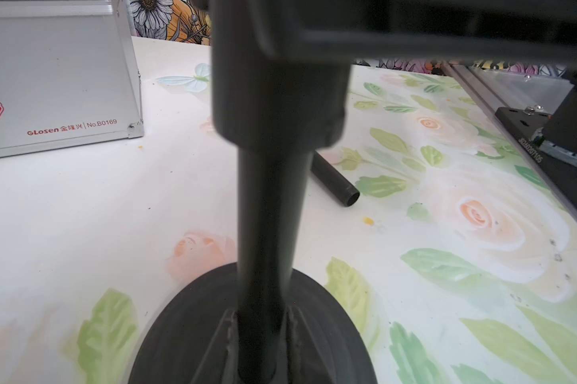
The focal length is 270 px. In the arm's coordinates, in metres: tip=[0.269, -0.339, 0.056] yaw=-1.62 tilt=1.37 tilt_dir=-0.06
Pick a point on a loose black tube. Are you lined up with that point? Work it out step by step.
Loose black tube: pixel (335, 182)
Where the gripper would land if it went straight down: (265, 324)
Gap right in the image ≈ 0.064 m
Gap up in the image ≈ 0.133 m
Image right, in the arm's axes = (cos(yaw), sin(yaw)) = (cos(-1.62), sin(-1.62)) = (-0.049, -0.999)
Image up, in the arm's axes = (-sin(yaw), cos(yaw)) = (0.999, -0.049)
Move = gap right · image right + gap up · image up = 0.064 · (-0.049, -0.999) + 0.133 · (0.999, -0.049) = (0.130, -0.070) m
New position = tip + move = (0.269, -0.339) + (0.130, -0.070) = (0.399, -0.409) m
Length of the move = √(0.130² + (-0.070)²) = 0.148 m
Lined up (within 0.02 m)? 0.148 ≥ 0.02, so no
